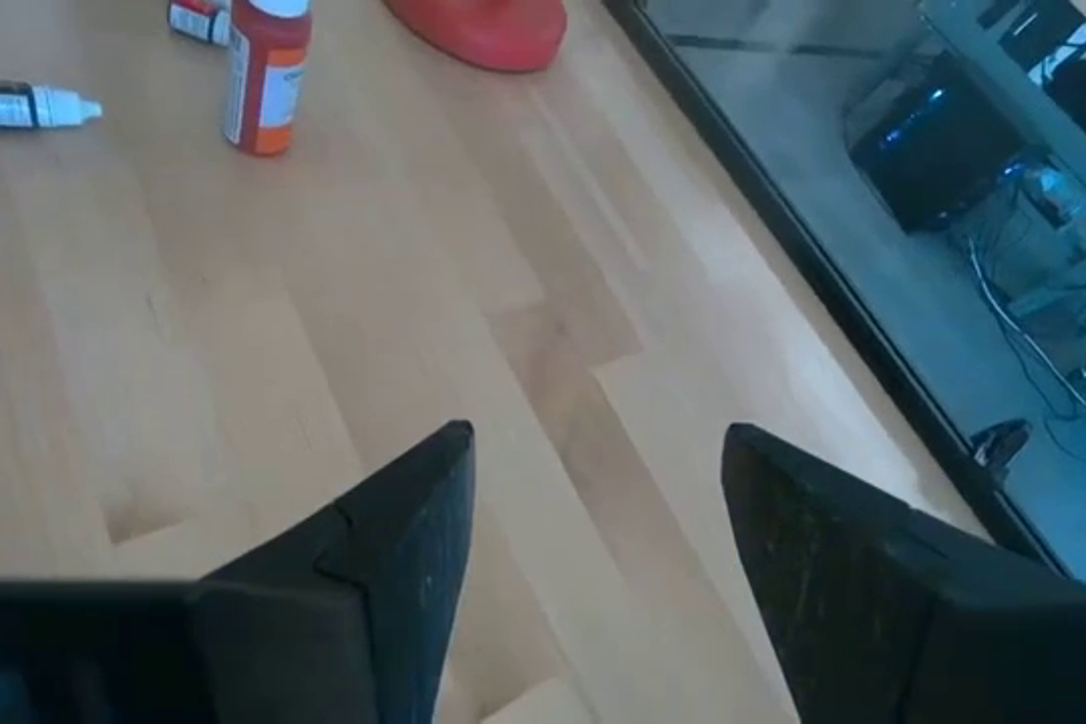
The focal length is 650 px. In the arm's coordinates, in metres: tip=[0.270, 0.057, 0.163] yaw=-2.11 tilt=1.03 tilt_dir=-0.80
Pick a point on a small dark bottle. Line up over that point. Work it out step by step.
Small dark bottle: at (19, 107)
Where the gripper would land: (381, 664)
Error right in the image ≈ -0.192 m
Error up in the image ≈ 0.203 m
Image right, in the arm's axes = (cos(yaw), sin(yaw)) = (cos(-2.11), sin(-2.11)) = (-0.513, -0.858)
Image up, in the arm's axes = (-sin(yaw), cos(yaw)) = (0.858, -0.513)
Move = error right · image right + error up · image up = -0.192 · (-0.513, -0.858) + 0.203 · (0.858, -0.513) = (0.273, 0.061) m
New position = tip + move = (0.270, 0.057) + (0.273, 0.061) = (0.543, 0.118) m
Length of the move = √(0.273² + 0.061²) = 0.280 m
Lined up to begin with (within 0.02 m)? 0.280 ≥ 0.02, so no
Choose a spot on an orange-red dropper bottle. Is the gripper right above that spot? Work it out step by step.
Orange-red dropper bottle: at (266, 77)
Where the gripper would land: (381, 664)
Error right in the image ≈ -0.099 m
Error up in the image ≈ 0.234 m
Image right, in the arm's axes = (cos(yaw), sin(yaw)) = (cos(-2.11), sin(-2.11)) = (-0.513, -0.858)
Image up, in the arm's axes = (-sin(yaw), cos(yaw)) = (0.858, -0.513)
Move = error right · image right + error up · image up = -0.099 · (-0.513, -0.858) + 0.234 · (0.858, -0.513) = (0.252, -0.035) m
New position = tip + move = (0.270, 0.057) + (0.252, -0.035) = (0.522, 0.022) m
Length of the move = √(0.252² + (-0.035)²) = 0.254 m
Lined up (within 0.02 m)? 0.254 ≥ 0.02, so no
